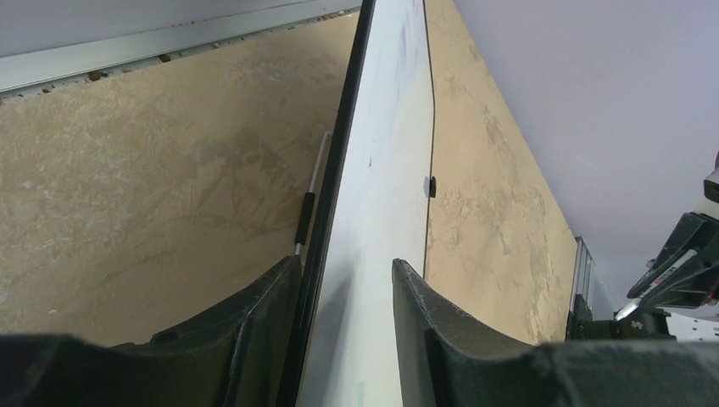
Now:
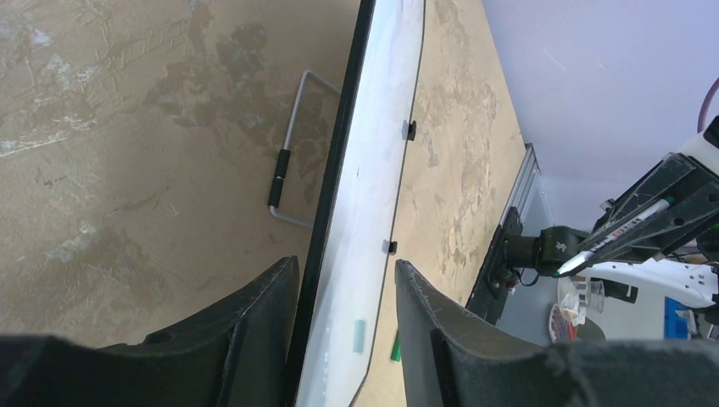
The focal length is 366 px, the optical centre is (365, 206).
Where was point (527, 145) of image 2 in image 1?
[577, 238]
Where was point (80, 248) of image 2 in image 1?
hidden
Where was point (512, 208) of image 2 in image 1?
[578, 295]
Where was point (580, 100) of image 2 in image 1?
[618, 194]
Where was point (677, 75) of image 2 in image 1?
[700, 166]
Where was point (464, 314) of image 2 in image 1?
on the gripper
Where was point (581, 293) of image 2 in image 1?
hidden
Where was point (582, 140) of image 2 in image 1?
[629, 229]
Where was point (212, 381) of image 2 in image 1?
on the gripper
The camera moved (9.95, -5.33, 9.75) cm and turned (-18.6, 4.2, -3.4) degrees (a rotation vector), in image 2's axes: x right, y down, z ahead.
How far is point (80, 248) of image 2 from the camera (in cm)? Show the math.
In image 1: hidden, so can't triangulate
Estimated depth ≈ 23.2 cm
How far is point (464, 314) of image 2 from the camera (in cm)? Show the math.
In image 1: it moves with the camera, so can't triangulate
Estimated depth ≈ 9.2 cm
